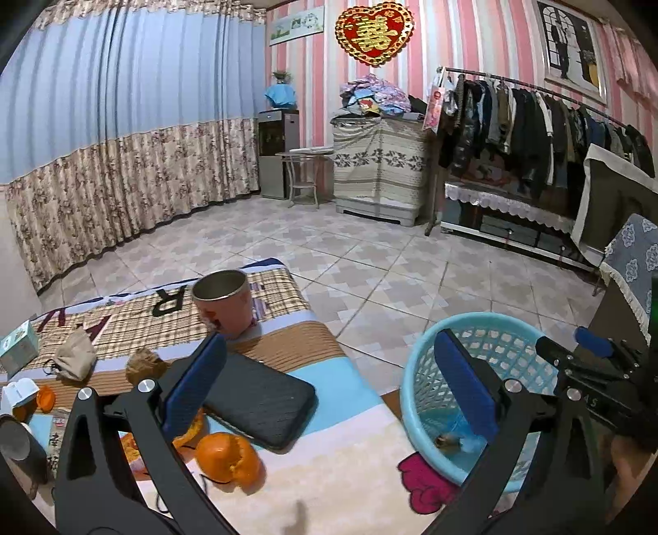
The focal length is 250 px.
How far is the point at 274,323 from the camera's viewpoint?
333 mm

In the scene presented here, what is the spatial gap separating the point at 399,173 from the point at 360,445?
6.319ft

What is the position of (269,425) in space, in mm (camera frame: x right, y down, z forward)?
(-53, 146, 190)

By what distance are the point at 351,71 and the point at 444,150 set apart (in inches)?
49.90

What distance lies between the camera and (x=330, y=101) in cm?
229.8

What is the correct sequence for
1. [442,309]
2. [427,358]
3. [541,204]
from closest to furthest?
[427,358] → [442,309] → [541,204]

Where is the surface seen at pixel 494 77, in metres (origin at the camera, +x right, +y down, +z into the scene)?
(1.266, -1.410, 1.234)

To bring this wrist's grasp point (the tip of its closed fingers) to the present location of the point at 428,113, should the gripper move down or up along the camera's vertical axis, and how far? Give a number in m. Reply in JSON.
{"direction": "up", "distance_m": 1.087}

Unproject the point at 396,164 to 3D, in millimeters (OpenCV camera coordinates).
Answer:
(525, -749, 1816)

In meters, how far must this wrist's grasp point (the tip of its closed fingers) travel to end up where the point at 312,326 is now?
0.207

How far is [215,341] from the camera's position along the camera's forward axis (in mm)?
96

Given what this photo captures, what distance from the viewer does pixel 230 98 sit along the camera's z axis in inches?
87.06

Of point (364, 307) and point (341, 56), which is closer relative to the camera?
point (364, 307)

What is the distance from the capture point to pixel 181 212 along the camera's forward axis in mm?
2271

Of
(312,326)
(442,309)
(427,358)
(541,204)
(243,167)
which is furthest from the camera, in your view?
(243,167)

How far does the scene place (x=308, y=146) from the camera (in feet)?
8.709

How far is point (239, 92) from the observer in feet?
7.468

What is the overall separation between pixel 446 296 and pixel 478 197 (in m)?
0.972

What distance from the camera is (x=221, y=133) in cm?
231.3

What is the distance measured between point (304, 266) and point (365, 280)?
1.181ft

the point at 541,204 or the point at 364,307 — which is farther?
the point at 541,204

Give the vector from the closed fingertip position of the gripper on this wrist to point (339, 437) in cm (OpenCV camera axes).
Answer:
(1.0, 12.7, 6.4)

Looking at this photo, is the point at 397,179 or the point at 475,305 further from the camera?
the point at 397,179

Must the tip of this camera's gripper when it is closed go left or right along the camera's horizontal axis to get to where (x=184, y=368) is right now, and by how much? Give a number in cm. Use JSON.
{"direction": "left", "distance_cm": 5.1}

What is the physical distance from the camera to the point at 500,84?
1.179 meters

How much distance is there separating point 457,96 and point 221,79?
229.5cm

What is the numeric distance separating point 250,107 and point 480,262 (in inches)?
110.82
